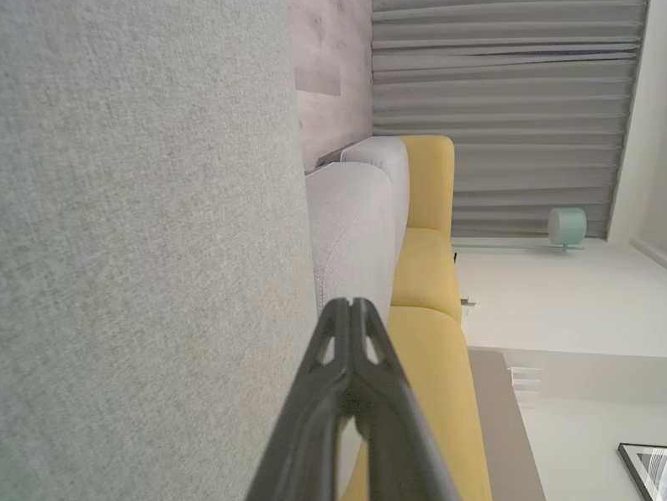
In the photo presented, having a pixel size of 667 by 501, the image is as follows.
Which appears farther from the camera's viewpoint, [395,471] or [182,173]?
[182,173]

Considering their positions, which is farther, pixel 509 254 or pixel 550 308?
pixel 509 254

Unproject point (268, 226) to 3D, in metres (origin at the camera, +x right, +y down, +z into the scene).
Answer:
(-0.042, -0.015, 0.271)

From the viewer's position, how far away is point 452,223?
3.716 meters

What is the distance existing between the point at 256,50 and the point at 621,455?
2.093m

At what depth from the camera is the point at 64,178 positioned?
0.122 m

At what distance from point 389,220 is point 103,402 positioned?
125.3 cm

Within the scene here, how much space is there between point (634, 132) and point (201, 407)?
3.990 meters

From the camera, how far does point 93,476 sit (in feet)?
0.427

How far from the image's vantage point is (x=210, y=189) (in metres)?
0.198

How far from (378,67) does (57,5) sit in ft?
12.007

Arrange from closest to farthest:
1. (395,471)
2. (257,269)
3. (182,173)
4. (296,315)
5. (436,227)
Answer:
(395,471), (182,173), (257,269), (296,315), (436,227)

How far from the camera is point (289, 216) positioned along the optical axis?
1.052ft

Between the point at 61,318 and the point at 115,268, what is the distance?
2.5 cm

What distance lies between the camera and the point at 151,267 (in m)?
0.157

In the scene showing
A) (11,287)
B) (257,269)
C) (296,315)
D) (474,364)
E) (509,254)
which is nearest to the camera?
(11,287)

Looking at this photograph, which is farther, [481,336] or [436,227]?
[436,227]

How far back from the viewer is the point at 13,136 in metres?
0.108

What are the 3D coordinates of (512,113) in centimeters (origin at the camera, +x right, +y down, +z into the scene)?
(145.6, -111.6, 335.9)

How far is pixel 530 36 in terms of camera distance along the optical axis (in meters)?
3.176

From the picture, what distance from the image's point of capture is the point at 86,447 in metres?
0.128

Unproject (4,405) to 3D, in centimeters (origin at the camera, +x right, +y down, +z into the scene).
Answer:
(-8.6, 4.0, 10.4)

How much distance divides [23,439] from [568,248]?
378.9cm
